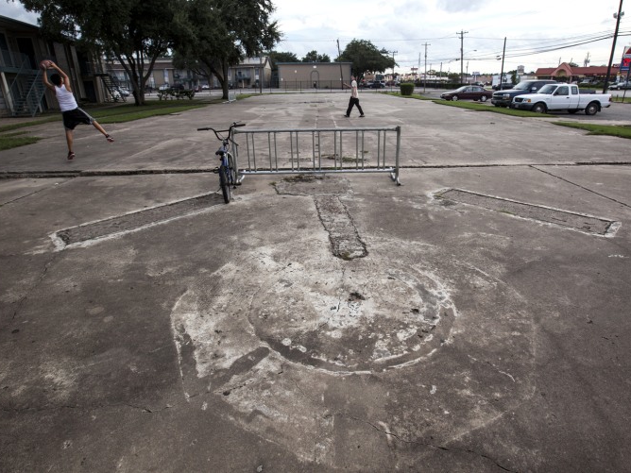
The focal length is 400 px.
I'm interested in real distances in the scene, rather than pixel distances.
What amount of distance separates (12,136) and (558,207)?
17.1m

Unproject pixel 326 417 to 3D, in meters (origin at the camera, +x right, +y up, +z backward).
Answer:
(0.06, -1.08, -2.40)

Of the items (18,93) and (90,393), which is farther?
(18,93)

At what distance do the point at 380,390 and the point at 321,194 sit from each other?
4578 millimetres

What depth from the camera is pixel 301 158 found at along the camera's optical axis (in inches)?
383

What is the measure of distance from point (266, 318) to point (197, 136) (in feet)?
38.0

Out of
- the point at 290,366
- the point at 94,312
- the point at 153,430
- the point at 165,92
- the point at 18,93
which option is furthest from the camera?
the point at 165,92

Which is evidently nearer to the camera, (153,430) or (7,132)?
(153,430)

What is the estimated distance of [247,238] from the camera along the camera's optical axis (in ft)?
16.5

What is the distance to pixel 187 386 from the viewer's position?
262 centimetres

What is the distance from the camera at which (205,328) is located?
3.24 m

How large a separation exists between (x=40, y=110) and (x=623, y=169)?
32.8 m

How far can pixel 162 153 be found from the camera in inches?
412

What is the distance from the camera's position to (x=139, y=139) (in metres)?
13.0

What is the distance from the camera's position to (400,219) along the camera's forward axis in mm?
5706

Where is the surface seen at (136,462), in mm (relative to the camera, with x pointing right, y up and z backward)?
(-951, -1197, -2104)

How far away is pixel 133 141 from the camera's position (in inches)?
498

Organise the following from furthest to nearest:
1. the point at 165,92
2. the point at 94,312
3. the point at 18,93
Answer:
the point at 165,92 → the point at 18,93 → the point at 94,312

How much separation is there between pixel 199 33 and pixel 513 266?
106 feet

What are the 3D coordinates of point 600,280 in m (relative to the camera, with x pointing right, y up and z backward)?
(2.78, -0.43, -4.06)

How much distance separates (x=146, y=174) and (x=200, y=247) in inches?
176

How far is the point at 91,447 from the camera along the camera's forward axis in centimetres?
218

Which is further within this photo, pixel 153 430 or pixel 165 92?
pixel 165 92
